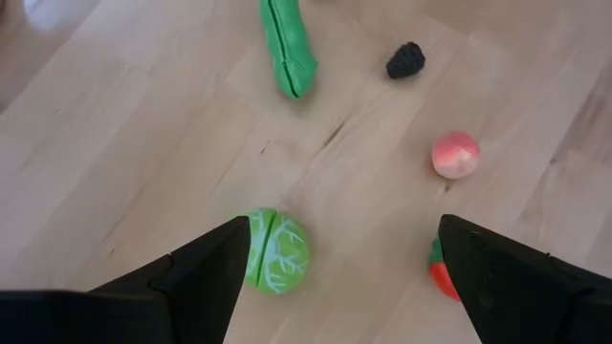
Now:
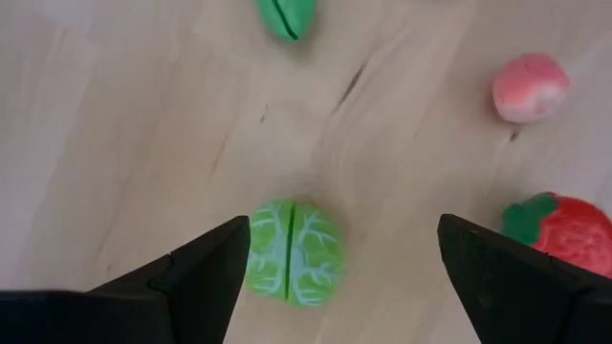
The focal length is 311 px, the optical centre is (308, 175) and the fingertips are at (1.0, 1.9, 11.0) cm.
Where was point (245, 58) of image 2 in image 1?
[258, 105]
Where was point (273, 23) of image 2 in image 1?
[282, 84]
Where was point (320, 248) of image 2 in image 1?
[290, 244]
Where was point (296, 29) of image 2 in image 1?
[298, 90]
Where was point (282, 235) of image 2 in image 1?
[263, 229]
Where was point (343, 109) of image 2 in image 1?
[325, 151]
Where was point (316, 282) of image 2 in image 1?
[282, 268]
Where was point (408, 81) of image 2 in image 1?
[375, 138]
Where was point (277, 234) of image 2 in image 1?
[260, 228]
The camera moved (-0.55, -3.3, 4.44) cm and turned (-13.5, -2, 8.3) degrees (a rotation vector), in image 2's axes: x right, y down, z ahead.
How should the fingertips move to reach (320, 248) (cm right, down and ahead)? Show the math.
Match in image 1: (290, 244)
Lens distortion: small
Without the rotation = (290, 244) rotated by (13.5, 2, -8.3) degrees = (306, 171)
Disparity in y = 171 - 248 = -77 px
Pixels from centre = 171 - 175 = -4 px
Depth = (focal length × move down - pixels from centre × move ahead) / disparity = (311 × (-3.3) - (-4) × 4.44) / (-77) = (-1026.3 - (-17.76)) / (-77) = -1008.54 / (-77) = 13.1 cm
Right of the camera = (x - centre x) × depth / focal length = (320 - 308) × 13.1 / 311 = 0.5 cm
Down from the camera = (y - centre y) × depth / focal length = (248 - 175) × 13.1 / 311 = 3.1 cm
From the fingertips = (right, down, depth) - fingertips = (0.5, 3.1, 13.1) - (1.0, 1.9, 11.0) = (-0.5, 1.2, 2.1) cm
Between the fingers? no
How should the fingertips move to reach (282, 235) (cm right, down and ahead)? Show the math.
Match in image 1: (263, 229)
Lens distortion: small
Without the rotation = (263, 229) rotated by (13.5, 2, -8.3) degrees = (277, 160)
Disparity in y = 160 - 235 = -75 px
Pixels from centre = 160 - 175 = -15 px
Depth = (focal length × move down - pixels from centre × move ahead) / disparity = (311 × (-3.3) - (-15) × 4.44) / (-75) = (-1026.3 - (-66.6)) / (-75) = -959.7 / (-75) = 12.8 cm
Right of the camera = (x - centre x) × depth / focal length = (282 - 308) × 12.8 / 311 = -1.1 cm
Down from the camera = (y - centre y) × depth / focal length = (235 - 175) × 12.8 / 311 = 2.5 cm
From the fingertips = (right, down, depth) - fingertips = (-1.1, 2.5, 12.8) - (1.0, 1.9, 11.0) = (-2.1, 0.6, 1.8) cm
Between the fingers? no
